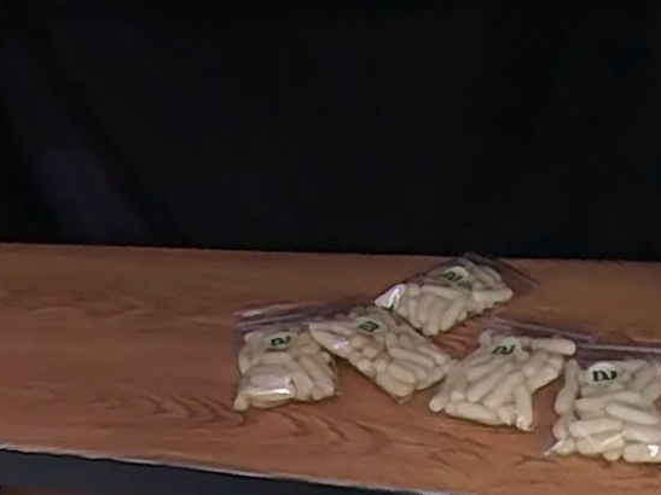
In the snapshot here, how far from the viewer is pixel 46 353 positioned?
0.70 m

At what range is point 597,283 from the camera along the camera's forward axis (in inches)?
28.55

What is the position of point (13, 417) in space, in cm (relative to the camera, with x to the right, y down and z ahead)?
(-27.2, 14.6, 64.2)

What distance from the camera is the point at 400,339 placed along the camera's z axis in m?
0.64

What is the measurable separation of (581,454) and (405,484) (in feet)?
0.42

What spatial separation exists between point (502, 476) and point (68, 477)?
35.7 centimetres

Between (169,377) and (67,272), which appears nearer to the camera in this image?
(169,377)

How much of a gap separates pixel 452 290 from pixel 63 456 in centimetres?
36.4

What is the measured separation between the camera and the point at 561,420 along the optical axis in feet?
1.83

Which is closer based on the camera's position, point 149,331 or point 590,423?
point 590,423

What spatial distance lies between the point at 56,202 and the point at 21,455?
423 mm

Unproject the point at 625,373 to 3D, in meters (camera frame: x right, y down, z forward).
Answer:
(0.229, 0.098, 0.579)

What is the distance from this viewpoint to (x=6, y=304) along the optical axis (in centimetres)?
80.7

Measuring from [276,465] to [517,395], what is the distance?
0.19m

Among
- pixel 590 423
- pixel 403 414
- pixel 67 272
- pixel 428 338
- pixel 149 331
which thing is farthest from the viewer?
pixel 67 272

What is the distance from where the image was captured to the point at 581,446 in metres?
0.54

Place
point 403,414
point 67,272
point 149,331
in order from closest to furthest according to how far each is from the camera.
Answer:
point 403,414 → point 149,331 → point 67,272

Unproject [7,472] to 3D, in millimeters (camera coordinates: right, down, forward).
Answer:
(-276, 193, 638)

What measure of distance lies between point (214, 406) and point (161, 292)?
0.650 feet

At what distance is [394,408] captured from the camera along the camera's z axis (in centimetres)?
60.4

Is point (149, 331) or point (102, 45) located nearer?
point (102, 45)

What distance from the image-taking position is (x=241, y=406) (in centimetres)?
60.6

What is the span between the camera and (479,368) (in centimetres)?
60.0
